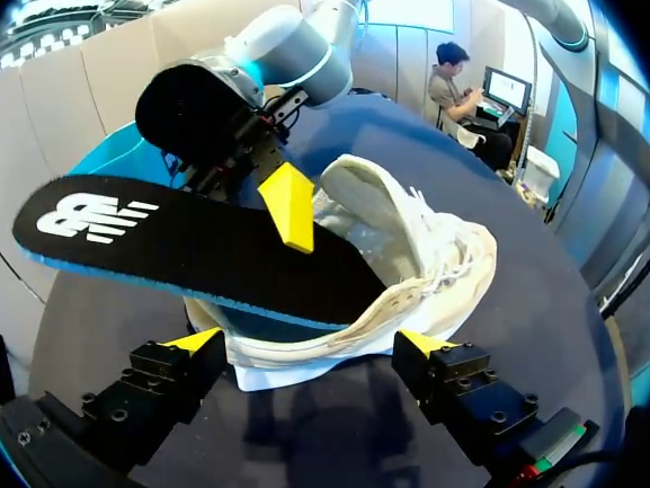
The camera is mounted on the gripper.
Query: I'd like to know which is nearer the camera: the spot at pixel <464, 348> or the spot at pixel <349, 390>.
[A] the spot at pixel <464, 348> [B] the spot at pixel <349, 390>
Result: A
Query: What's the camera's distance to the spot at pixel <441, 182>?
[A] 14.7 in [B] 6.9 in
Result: A
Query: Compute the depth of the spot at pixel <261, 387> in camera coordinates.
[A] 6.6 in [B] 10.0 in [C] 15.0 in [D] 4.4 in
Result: A
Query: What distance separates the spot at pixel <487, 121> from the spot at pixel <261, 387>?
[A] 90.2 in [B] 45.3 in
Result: A
